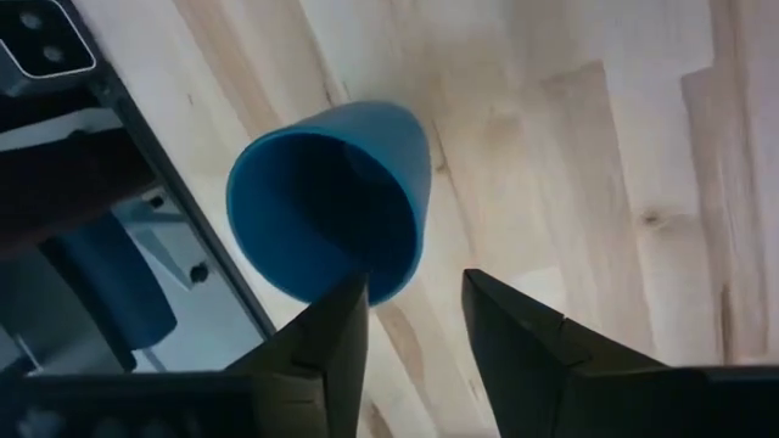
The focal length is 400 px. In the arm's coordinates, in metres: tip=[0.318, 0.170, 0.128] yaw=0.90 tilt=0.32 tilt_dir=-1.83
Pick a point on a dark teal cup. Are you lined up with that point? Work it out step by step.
Dark teal cup: pixel (329, 184)
Going straight down, the gripper lands at: (478, 140)
Gap right in the image: about -0.081 m
Gap up in the image: about -0.025 m
Image right, in the arm's axes = (cos(yaw), sin(yaw)) = (cos(0.90), sin(0.90)) = (0.622, 0.783)
Image up, in the arm's axes = (-sin(yaw), cos(yaw)) = (-0.783, 0.622)
Move = gap right * image right + gap up * image up = -0.081 * (0.622, 0.783) + (-0.025) * (-0.783, 0.622) = (-0.031, -0.079) m
Goal = tip + move = (0.318, 0.170) + (-0.031, -0.079) = (0.287, 0.091) m
Distance to move = sqrt((-0.031)^2 + (-0.079)^2) = 0.085 m
Lined up (within 0.02 m)? 0.085 >= 0.02, so no
